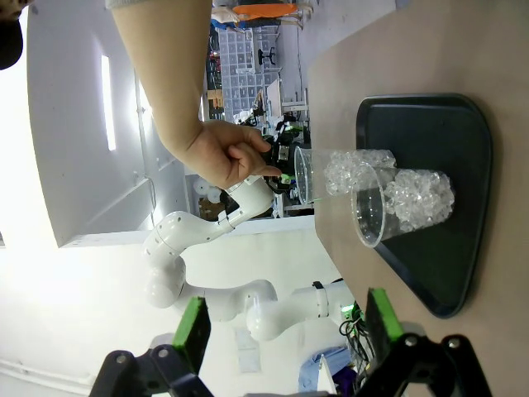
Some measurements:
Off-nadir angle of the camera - 86 deg
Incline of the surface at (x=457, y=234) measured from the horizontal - 0 deg
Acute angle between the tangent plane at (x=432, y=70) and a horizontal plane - 0 deg
